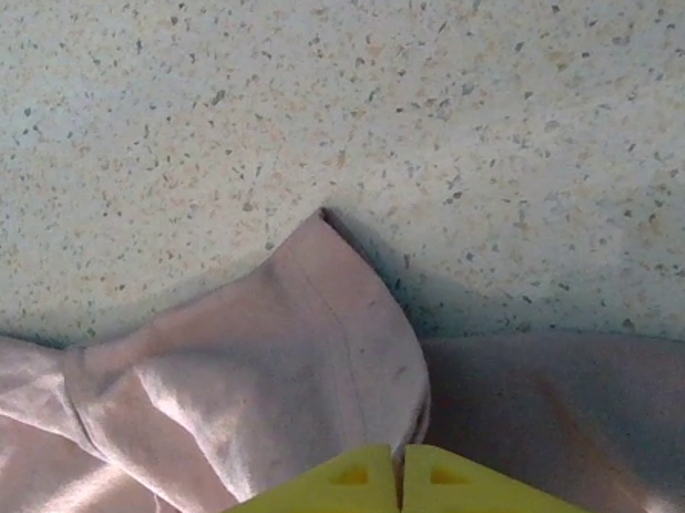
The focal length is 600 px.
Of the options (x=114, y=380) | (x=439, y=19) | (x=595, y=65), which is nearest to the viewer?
(x=595, y=65)

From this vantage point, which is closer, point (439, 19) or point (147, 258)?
point (439, 19)

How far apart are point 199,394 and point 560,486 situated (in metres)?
0.120

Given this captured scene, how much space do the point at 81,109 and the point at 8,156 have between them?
52 mm

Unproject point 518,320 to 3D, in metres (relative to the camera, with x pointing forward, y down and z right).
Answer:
(0.184, 0.020, 0.055)

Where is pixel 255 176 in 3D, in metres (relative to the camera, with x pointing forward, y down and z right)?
(0.227, -0.030, -0.032)

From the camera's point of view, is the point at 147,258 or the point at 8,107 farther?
the point at 8,107

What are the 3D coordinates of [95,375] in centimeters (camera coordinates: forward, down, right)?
(25.2, 4.9, -10.0)

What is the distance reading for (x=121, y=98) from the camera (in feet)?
0.842

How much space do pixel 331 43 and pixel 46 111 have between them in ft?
0.478

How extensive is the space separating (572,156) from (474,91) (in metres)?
0.037

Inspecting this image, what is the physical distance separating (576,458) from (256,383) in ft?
0.337

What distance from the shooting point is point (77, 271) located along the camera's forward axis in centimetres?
27.4

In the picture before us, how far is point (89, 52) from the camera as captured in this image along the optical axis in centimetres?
26.4

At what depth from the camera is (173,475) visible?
0.226m

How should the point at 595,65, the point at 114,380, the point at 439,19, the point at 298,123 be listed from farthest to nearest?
the point at 114,380 → the point at 298,123 → the point at 439,19 → the point at 595,65

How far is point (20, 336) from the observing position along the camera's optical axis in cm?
29.4

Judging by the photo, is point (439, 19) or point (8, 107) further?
point (8, 107)

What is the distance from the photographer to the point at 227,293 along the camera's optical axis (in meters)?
0.229

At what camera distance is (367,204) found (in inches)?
8.13

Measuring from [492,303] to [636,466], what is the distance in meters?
0.062

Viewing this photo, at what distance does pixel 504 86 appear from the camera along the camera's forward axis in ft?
0.597

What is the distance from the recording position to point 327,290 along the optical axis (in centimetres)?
20.2
